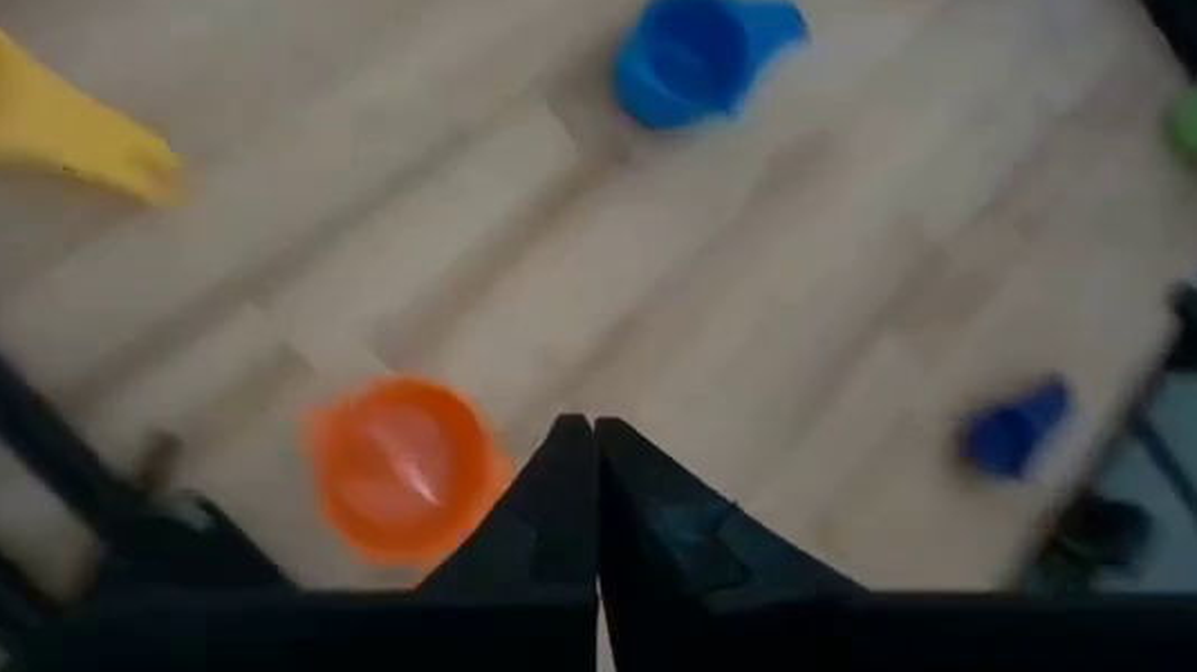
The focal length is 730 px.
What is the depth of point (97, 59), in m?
0.364
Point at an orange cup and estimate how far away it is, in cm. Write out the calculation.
Location: (400, 464)
Opposite edges: (334, 523), (474, 411)
Size in pixels = √((474 − 334)² + (523 − 411)²) = 179 px
True size ≈ 8.4 cm
Depth = focal length × true size / size in pixels = 730 × 8.4 / 179 = 34.3 cm
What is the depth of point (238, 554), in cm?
34.2
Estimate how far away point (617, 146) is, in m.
0.455
